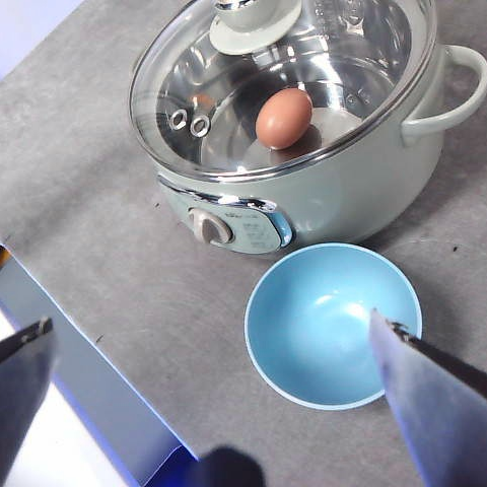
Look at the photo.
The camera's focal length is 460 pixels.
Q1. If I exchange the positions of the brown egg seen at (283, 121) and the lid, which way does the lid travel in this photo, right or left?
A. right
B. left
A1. B.

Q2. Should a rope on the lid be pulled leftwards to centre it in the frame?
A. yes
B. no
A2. A.

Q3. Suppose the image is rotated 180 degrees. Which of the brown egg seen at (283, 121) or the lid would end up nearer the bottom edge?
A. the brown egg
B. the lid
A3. B.

